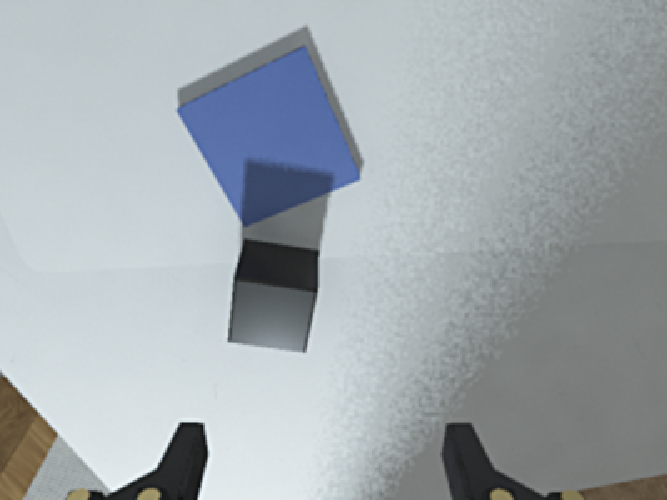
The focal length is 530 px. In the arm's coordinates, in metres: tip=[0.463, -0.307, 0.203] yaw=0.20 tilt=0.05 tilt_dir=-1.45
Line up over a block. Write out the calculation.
Block: pixel (274, 295)
Where the gripper would land: (326, 210)
Offset right in the image ≈ -0.023 m
Offset up in the image ≈ -0.024 m
Image right, in the arm's axes = (cos(yaw), sin(yaw)) = (cos(0.20), sin(0.20)) = (0.980, 0.199)
Image up, in the arm's axes = (-sin(yaw), cos(yaw)) = (-0.199, 0.980)
Move = offset right * image right + offset up * image up = -0.023 * (0.980, 0.199) + (-0.024) * (-0.199, 0.980) = (-0.018, -0.028) m
Goal = tip + move = (0.463, -0.307) + (-0.018, -0.028) = (0.445, -0.335) m
Distance to move = sqrt((-0.018)^2 + (-0.028)^2) = 0.033 m
Lined up already (within 0.02 m)? 0.033 >= 0.02, so no
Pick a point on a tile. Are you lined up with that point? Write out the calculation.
Tile: pixel (270, 139)
Where the gripper would land: (326, 210)
Offset right in the image ≈ -0.024 m
Offset up in the image ≈ 0.036 m
Image right, in the arm's axes = (cos(yaw), sin(yaw)) = (cos(0.20), sin(0.20)) = (0.980, 0.199)
Image up, in the arm's axes = (-sin(yaw), cos(yaw)) = (-0.199, 0.980)
Move = offset right * image right + offset up * image up = -0.024 * (0.980, 0.199) + 0.036 * (-0.199, 0.980) = (-0.031, 0.031) m
Goal = tip + move = (0.463, -0.307) + (-0.031, 0.031) = (0.432, -0.276) m
Distance to move = sqrt((-0.031)^2 + 0.031^2) = 0.044 m
Lined up (within 0.02 m)? 0.044 >= 0.02, so no
